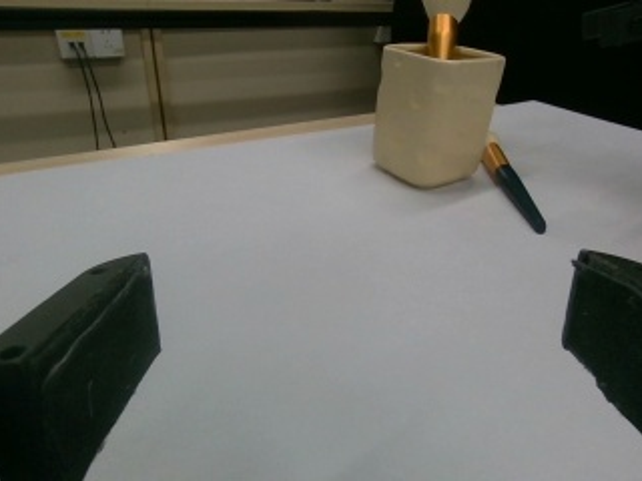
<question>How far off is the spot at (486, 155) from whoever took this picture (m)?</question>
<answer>Estimated at 0.435 m.</answer>
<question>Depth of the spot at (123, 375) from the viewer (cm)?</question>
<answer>That's 7.7 cm.</answer>
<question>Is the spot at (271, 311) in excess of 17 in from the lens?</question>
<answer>Nope.</answer>
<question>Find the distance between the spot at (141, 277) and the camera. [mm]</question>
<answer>Close to 85 mm.</answer>
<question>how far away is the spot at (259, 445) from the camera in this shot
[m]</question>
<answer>About 0.173 m.</answer>
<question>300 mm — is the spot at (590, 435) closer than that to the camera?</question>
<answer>Yep.</answer>
